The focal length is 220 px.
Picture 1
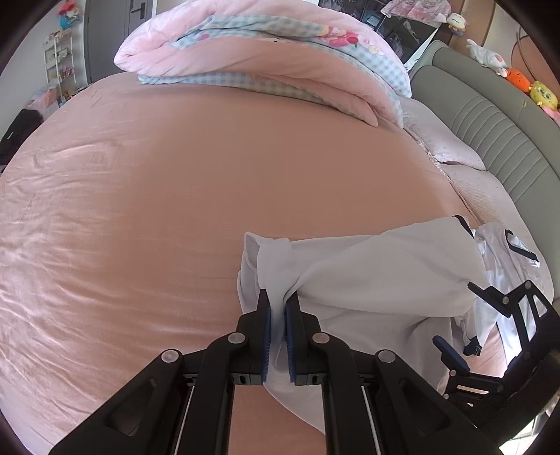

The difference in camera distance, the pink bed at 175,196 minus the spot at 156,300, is 81 mm.
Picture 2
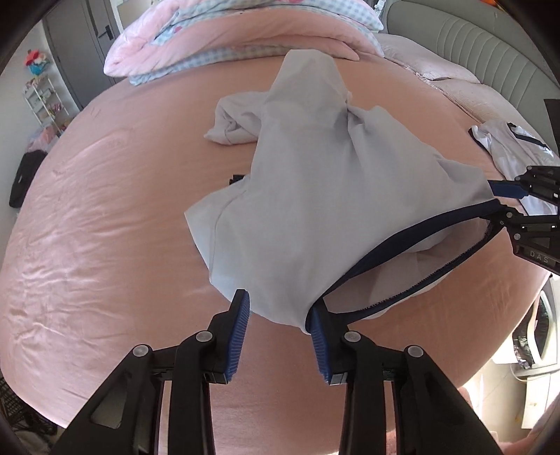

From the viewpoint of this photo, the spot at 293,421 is 130 mm away.
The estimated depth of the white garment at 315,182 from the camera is 159 mm.
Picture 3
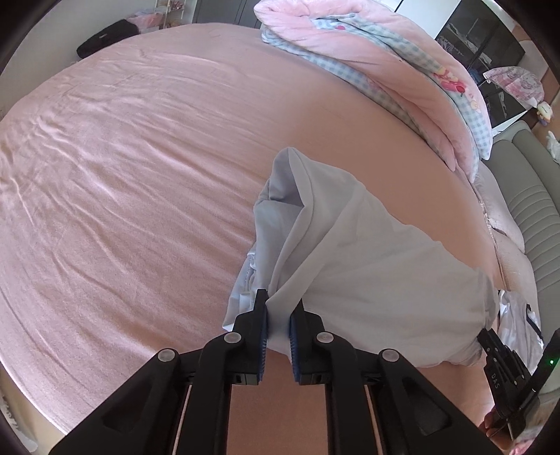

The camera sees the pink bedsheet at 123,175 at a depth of 158 mm.
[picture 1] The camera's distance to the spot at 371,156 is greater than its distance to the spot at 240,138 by 69 mm.
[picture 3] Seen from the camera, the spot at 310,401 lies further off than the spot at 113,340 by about 23 mm.
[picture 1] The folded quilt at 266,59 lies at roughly 421 mm from the camera.
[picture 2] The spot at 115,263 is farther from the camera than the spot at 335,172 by 44 mm.
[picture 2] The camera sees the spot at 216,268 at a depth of 166 mm.
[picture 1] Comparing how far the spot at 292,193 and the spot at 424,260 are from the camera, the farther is the spot at 292,193.
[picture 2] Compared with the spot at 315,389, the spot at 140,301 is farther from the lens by 43 mm.
